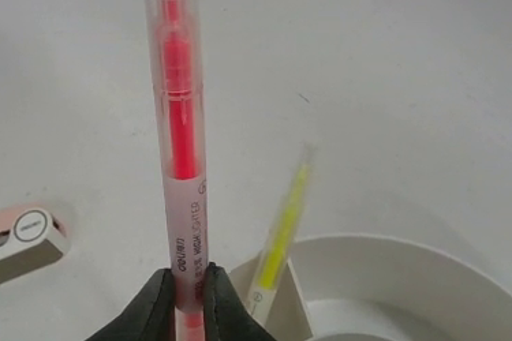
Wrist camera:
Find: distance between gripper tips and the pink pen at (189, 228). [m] 0.026 metres.
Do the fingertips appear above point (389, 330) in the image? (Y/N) Y.
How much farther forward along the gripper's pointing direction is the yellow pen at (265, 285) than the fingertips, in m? 0.024 metres.
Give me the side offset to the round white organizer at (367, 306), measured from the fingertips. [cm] Right 7.3 centimetres.
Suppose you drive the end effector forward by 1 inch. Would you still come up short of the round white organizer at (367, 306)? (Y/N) Y.
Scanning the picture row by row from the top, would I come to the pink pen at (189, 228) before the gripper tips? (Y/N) Y.
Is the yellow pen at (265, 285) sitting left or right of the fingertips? Right.
